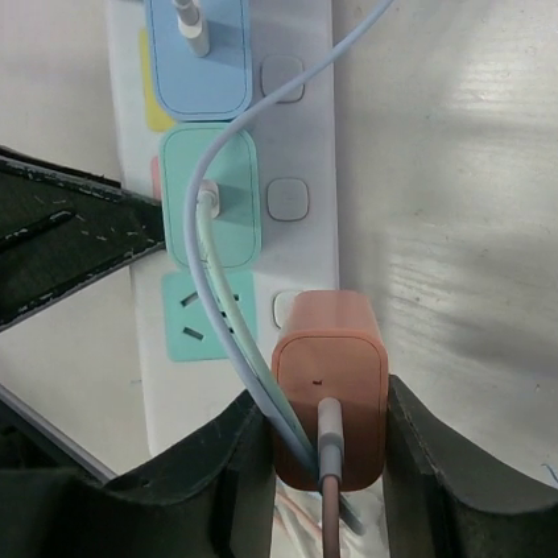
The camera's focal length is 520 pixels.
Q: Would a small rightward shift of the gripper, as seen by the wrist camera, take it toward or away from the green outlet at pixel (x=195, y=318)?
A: away from
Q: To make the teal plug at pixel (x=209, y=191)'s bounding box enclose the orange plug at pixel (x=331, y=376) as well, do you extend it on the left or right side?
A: right
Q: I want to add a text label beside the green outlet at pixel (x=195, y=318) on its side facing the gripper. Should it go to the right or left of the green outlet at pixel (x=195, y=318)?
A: right
